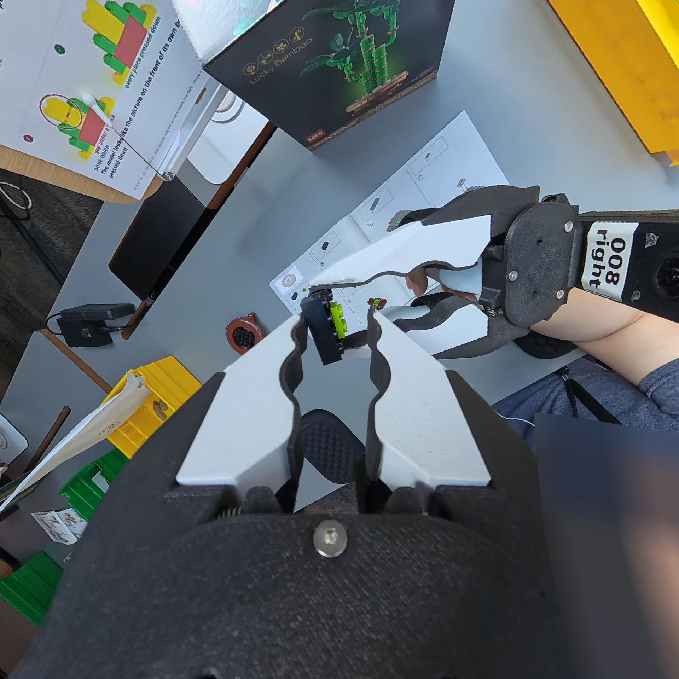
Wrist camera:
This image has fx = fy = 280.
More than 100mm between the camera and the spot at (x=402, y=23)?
Yes
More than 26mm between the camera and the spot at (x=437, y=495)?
Yes
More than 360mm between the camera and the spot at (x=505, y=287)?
No
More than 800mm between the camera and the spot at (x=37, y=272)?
Yes
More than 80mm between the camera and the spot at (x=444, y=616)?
No
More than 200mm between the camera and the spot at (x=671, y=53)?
Yes
